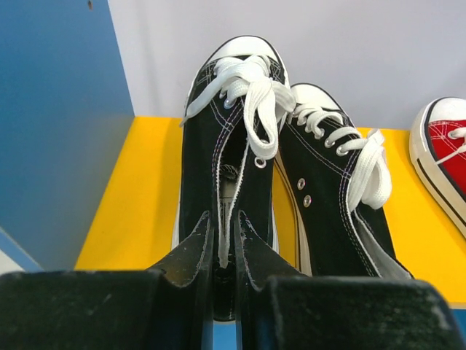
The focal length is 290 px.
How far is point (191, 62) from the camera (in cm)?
39.5
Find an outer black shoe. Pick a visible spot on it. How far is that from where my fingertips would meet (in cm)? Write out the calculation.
Where the fingertips would meet: pixel (225, 216), depth ≈ 14.9 cm
Outer black shoe: pixel (240, 98), depth ≈ 15.8 cm
Forward = object depth - fingertip depth = 15.8 - 14.9 = 0.9 cm
Right of the fingertips ≈ 0.8 cm
Down from the fingertips ≈ -6.4 cm
Total distance = sqrt(forward^2 + right^2 + down^2) = sqrt(0.9^2 + 0.8^2 + (-6.4)^2) = 6.5 cm
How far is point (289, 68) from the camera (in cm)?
40.1
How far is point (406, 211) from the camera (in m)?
0.256
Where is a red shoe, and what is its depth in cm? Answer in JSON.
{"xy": [437, 140], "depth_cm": 27.6}
